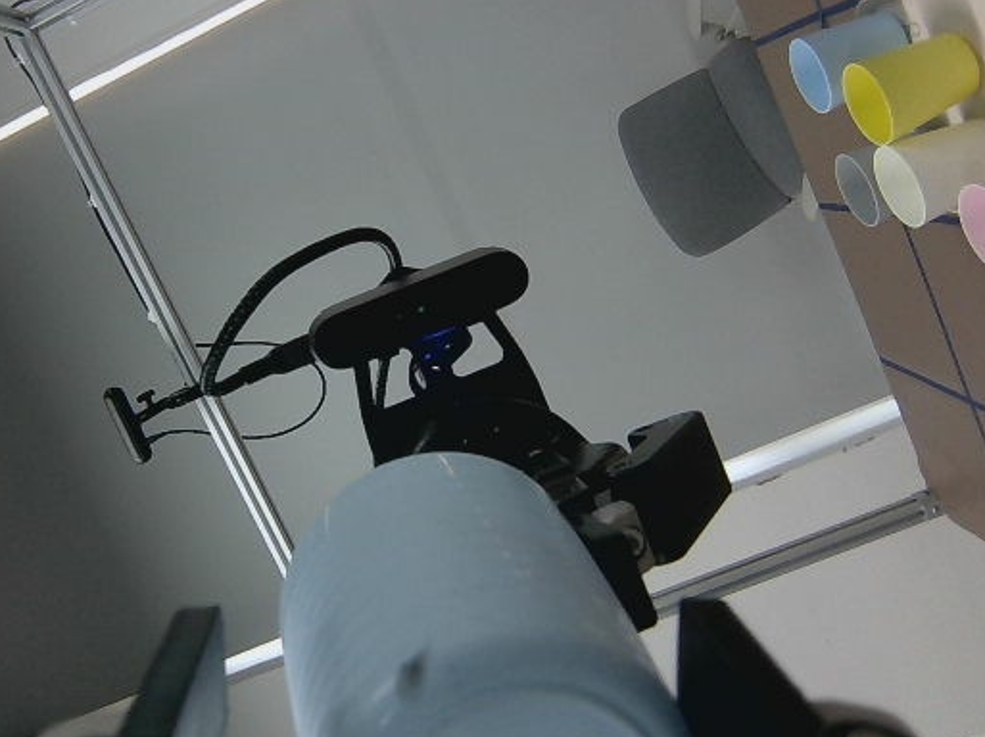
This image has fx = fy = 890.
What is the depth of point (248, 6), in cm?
246.8
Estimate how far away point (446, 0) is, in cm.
239.3
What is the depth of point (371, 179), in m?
2.495
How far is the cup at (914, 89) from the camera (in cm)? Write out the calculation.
True size: about 6.4 cm
Edge pixels: (901, 49), (925, 122)
Size in the image = sqrt((925 - 901)^2 + (122 - 49)^2) = 77 px
Distance from the camera = focal length * true size / size in the image = 890 * 6.4 / 77 = 74.0 cm
